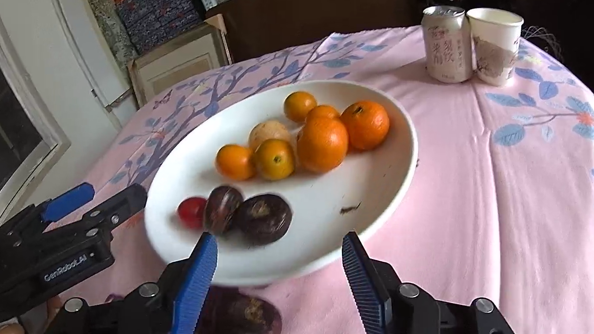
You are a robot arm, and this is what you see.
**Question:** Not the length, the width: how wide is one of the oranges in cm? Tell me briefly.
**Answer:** The oranges: about 4.1cm.

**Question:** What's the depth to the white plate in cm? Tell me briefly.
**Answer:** It's 19.5cm away.

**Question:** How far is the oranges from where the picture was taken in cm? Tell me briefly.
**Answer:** That's 20.7cm.

